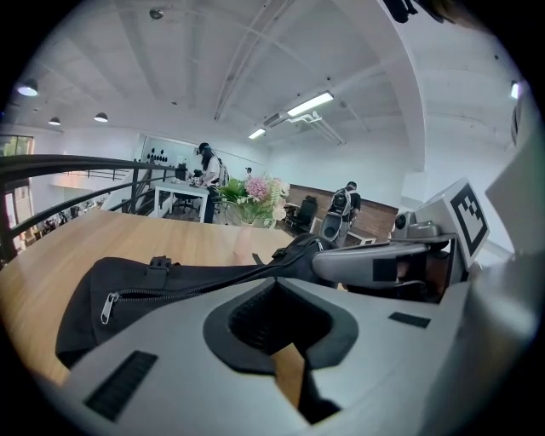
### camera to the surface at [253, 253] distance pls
51.6 centimetres

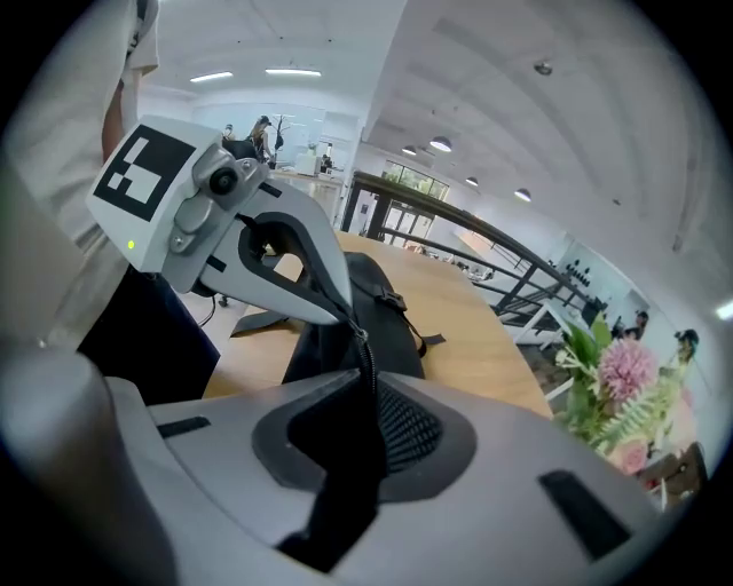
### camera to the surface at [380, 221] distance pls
85.6 centimetres

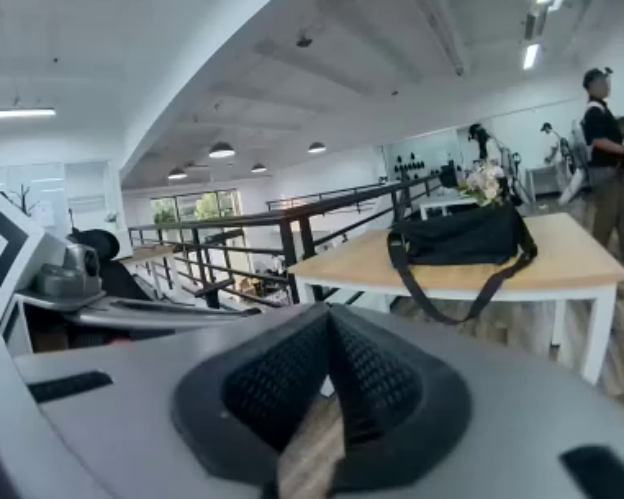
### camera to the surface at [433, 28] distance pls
261.6 centimetres

